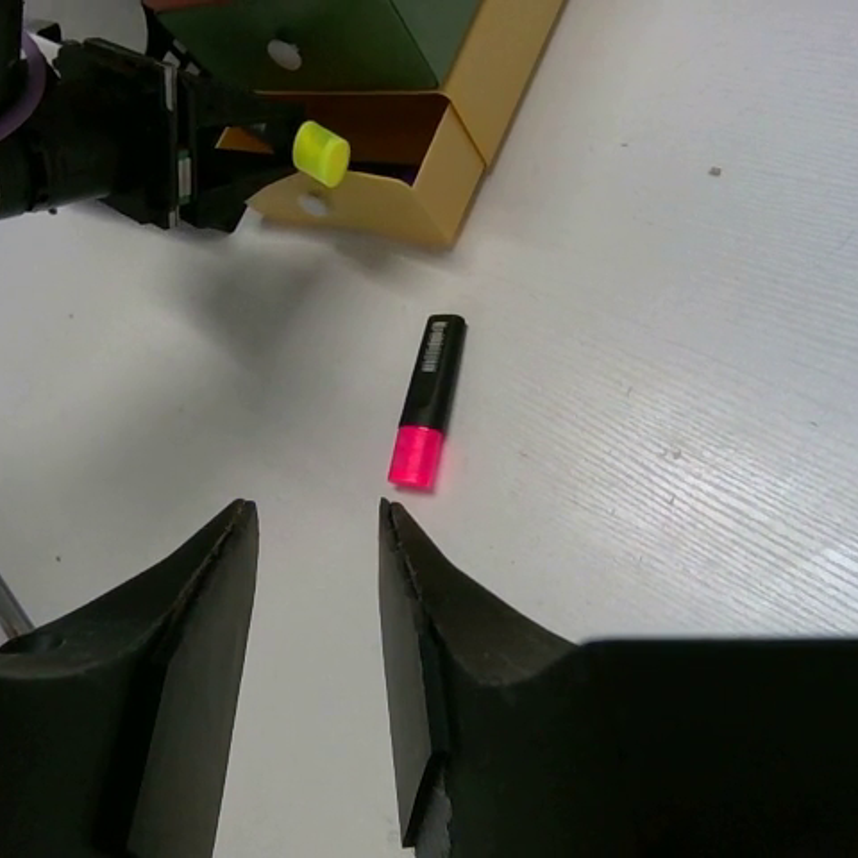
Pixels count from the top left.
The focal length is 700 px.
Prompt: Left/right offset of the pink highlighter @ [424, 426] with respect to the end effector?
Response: right by 48 mm

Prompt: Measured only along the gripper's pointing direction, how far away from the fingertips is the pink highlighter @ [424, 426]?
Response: 174 mm

